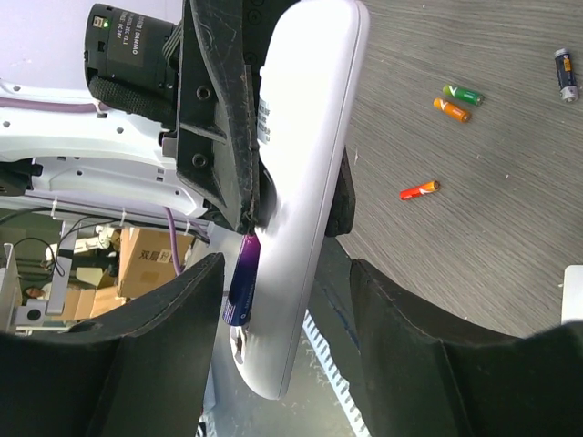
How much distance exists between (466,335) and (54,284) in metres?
0.844

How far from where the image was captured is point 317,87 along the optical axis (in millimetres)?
90

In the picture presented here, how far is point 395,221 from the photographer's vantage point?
0.385m

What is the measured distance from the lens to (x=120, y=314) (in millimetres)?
83

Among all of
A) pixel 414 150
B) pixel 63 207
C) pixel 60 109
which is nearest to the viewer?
pixel 60 109

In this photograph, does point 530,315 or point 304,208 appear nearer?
point 304,208

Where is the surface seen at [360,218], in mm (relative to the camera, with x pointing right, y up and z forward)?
(82, 0, 433)

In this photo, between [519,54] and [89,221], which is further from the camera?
[89,221]

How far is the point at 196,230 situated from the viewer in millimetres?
862

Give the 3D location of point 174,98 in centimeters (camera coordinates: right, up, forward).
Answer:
(-7.7, 7.8, 23.1)

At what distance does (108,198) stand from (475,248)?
27.48 inches

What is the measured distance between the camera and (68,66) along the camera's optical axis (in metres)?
0.591

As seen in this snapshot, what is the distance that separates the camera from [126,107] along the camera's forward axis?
241 millimetres

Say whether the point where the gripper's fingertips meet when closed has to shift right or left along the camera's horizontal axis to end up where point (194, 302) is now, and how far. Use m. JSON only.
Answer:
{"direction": "left", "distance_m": 0.026}

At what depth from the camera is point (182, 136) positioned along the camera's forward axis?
0.521ft

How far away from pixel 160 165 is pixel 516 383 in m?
0.323

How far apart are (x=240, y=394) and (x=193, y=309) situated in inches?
22.53

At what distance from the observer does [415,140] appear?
380 mm

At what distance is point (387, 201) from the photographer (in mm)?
400

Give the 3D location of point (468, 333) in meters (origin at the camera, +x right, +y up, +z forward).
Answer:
(0.034, -0.022, 0.068)

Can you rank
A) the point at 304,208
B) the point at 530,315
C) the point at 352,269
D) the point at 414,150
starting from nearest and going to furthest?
the point at 304,208 < the point at 352,269 < the point at 530,315 < the point at 414,150

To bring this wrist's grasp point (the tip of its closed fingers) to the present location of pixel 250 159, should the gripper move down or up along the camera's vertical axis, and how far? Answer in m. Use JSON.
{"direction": "up", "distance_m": 0.035}

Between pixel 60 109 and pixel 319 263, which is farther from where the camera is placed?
pixel 319 263

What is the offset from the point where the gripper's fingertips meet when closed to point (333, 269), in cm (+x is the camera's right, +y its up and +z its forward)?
(5.5, -4.7, 30.8)

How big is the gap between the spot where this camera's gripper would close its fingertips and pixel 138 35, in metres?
0.169

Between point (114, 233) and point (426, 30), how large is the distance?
49.53 inches

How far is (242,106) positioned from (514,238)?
0.844ft
